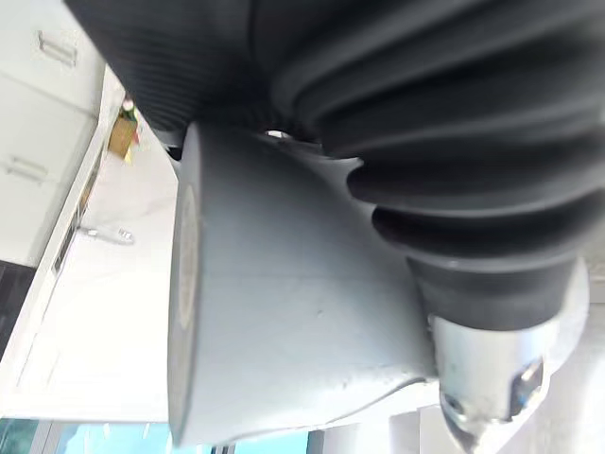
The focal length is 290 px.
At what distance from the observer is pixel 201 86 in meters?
0.070

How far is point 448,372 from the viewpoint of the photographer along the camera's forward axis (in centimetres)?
7.6

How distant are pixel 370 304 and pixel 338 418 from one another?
0.031m

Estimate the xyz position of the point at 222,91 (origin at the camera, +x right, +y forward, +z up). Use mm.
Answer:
(-22, 71, 36)

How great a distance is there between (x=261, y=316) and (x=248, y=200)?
0.027 metres

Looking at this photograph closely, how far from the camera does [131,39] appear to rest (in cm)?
5.8

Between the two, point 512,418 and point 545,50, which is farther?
point 512,418

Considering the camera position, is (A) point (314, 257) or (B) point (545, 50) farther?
(A) point (314, 257)

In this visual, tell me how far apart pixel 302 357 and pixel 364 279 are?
24 mm

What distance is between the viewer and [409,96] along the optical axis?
1.96 inches

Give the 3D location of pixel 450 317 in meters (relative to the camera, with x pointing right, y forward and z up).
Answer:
(0.033, 0.068, -0.020)

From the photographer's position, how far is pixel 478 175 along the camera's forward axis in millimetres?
47

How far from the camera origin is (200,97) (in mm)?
74

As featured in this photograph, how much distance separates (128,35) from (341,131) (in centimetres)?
4.7

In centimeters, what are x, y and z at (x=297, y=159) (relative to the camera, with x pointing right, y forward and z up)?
(-0.4, 7.9, 2.1)

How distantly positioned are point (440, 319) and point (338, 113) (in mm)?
54

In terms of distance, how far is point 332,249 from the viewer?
7.2 centimetres

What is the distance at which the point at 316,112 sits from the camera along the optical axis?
0.207 ft

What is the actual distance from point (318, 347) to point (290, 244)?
0.025 metres

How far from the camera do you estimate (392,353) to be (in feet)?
0.243
